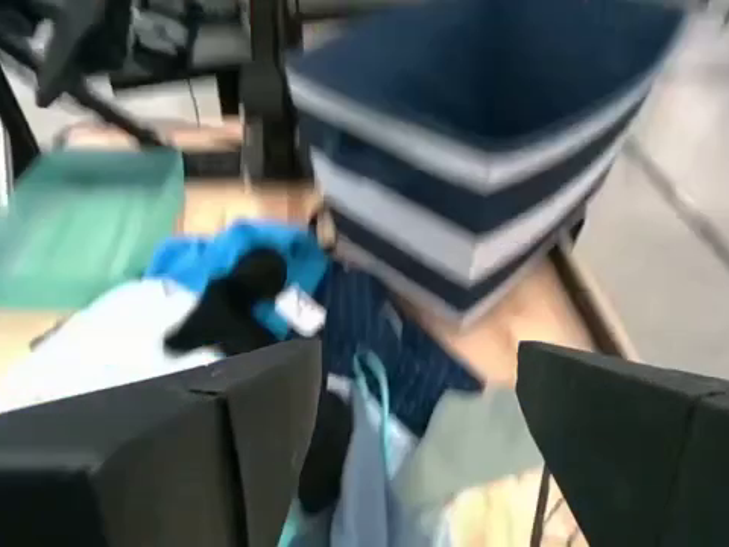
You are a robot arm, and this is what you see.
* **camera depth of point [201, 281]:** 20.5 inches
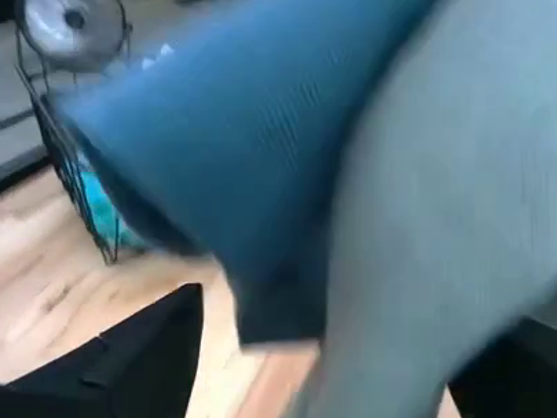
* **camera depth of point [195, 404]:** 12.4 inches
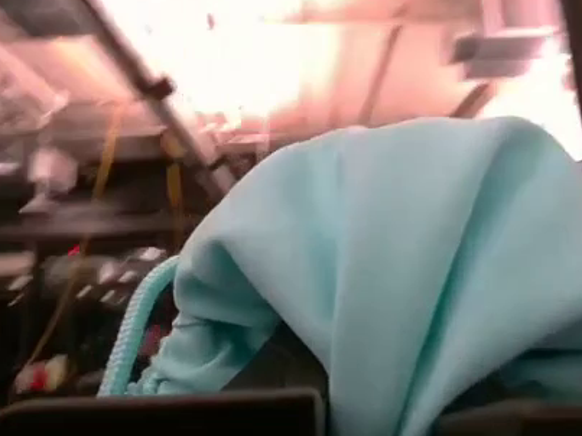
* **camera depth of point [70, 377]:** 140.5 inches
